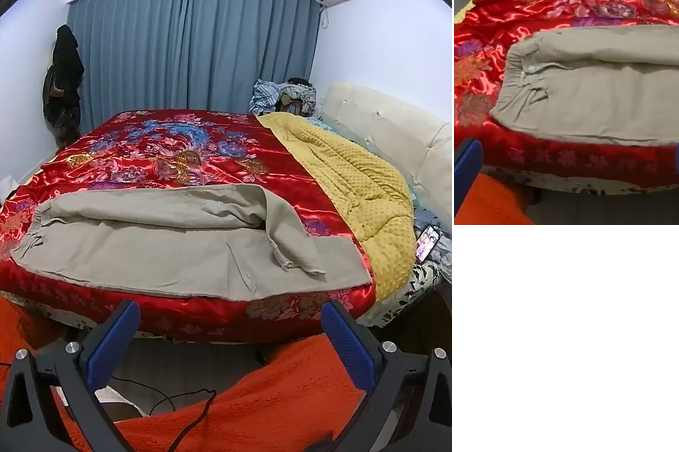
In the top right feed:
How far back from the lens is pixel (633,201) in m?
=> 0.739
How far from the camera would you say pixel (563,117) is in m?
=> 0.400
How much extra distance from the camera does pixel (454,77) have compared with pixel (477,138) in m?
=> 0.128
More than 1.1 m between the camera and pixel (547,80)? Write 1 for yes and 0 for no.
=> 0
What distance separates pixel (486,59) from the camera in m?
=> 0.576
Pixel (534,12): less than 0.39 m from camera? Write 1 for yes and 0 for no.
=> 0
